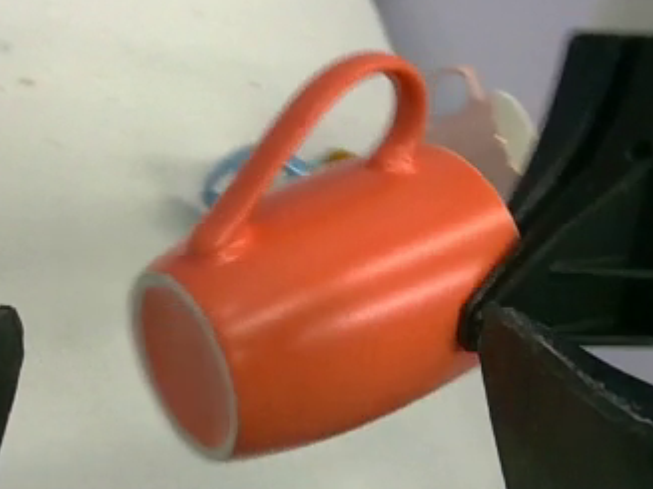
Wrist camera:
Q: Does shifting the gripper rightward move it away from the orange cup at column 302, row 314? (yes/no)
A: No.
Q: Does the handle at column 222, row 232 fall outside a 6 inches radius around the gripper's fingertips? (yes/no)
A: No.
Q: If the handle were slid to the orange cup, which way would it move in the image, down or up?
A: Down.
